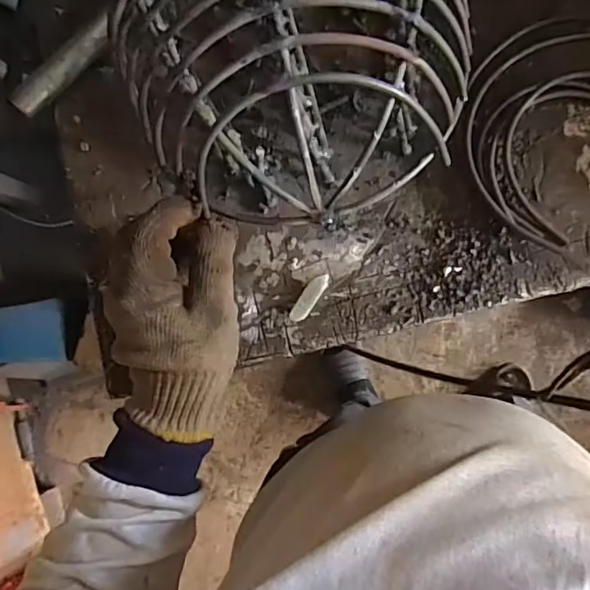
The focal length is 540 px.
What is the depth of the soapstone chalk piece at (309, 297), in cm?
39.4
